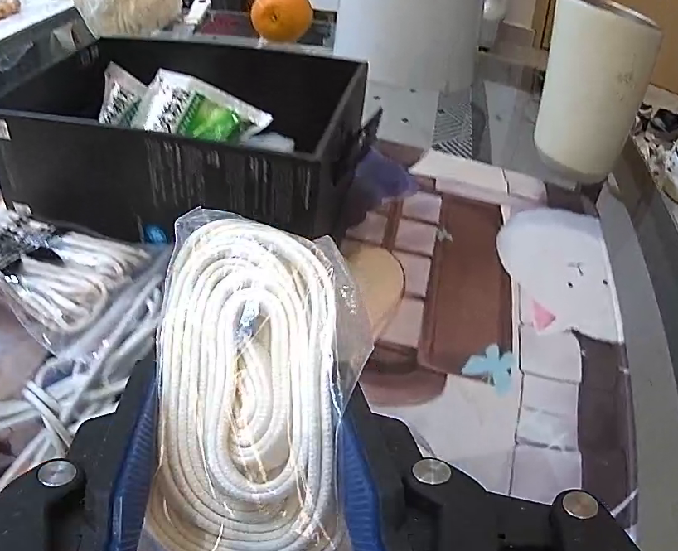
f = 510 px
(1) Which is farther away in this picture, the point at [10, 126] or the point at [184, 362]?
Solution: point at [10, 126]
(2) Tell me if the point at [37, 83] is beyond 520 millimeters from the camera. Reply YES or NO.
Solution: NO
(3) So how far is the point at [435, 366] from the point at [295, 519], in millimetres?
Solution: 123
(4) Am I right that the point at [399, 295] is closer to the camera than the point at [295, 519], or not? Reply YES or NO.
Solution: NO
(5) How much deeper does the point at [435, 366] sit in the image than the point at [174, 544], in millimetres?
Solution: 117
